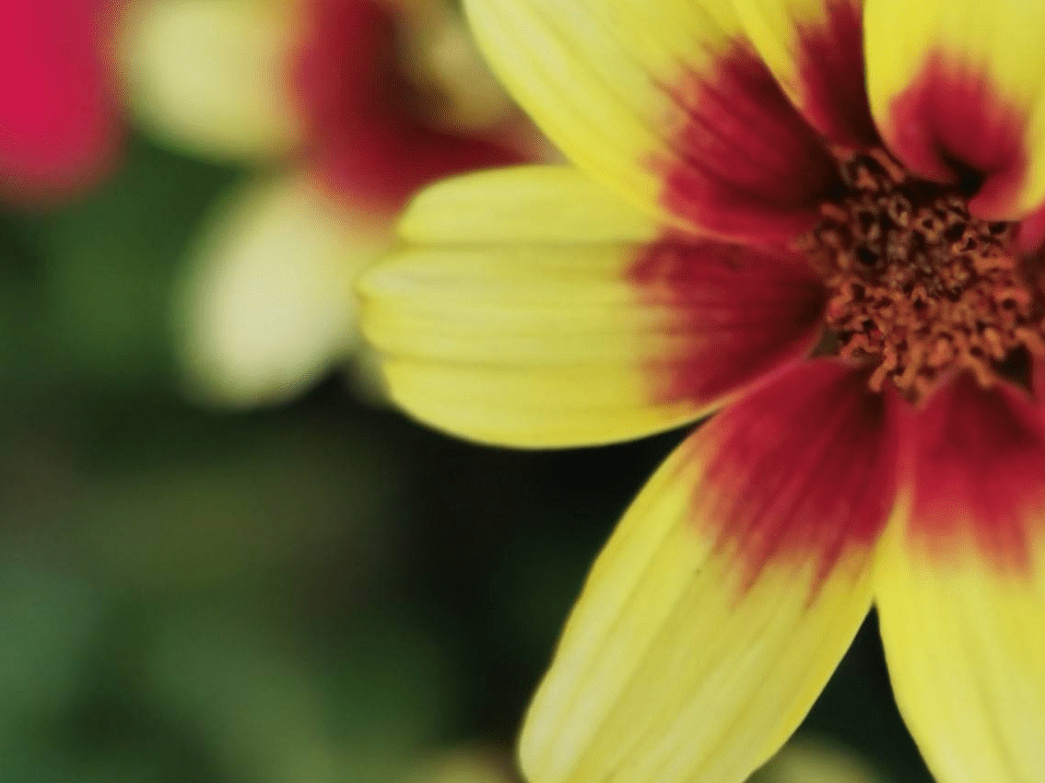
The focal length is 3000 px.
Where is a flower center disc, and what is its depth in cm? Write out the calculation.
Position in the image: (921, 281)
Endpoints: (831, 198), (1025, 378)
Apparent size = √((1025 - 831)² + (378 - 198)²) = 265 px
Actual size ≈ 1.0 cm
Depth = focal length × actual size / apparent size = 3000 × 1.0 / 265 = 11.3 cm
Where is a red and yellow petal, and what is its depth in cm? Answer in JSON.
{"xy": [1023, 630], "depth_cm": 10.7}
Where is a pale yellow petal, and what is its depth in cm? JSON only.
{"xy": [713, 609], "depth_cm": 10.7}
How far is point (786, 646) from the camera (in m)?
0.107
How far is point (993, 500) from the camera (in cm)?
11.0
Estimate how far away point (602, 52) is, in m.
0.105
